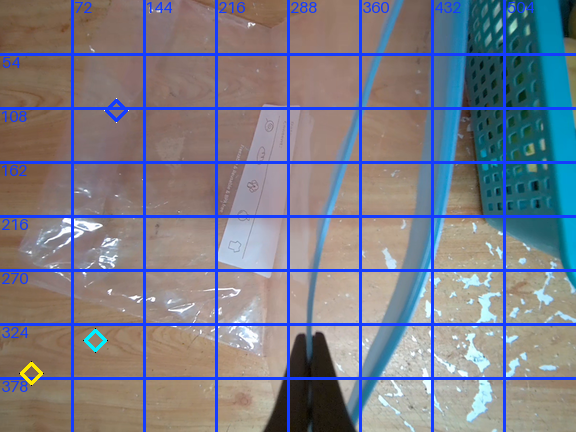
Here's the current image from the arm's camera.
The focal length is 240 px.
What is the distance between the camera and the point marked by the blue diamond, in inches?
9.4

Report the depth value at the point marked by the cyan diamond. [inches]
9.3

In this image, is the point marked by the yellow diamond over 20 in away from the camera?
no

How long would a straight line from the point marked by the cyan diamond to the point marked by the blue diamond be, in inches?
7.8

